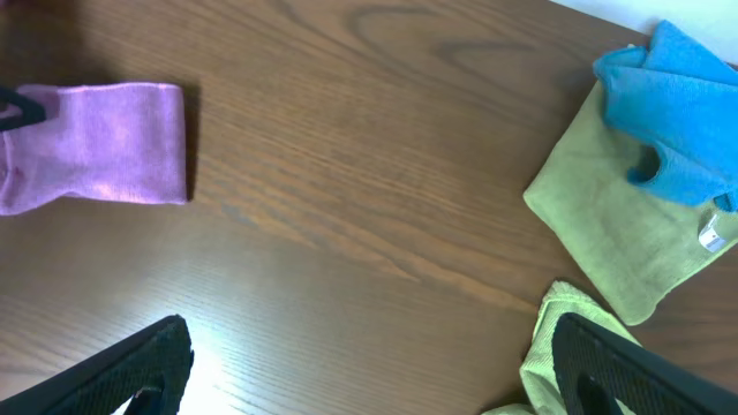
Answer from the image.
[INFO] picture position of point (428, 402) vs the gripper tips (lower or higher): Lower
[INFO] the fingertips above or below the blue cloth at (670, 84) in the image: Below
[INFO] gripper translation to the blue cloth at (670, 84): Right: 30.2 centimeters, up: 2.8 centimeters and forward: 31.6 centimeters
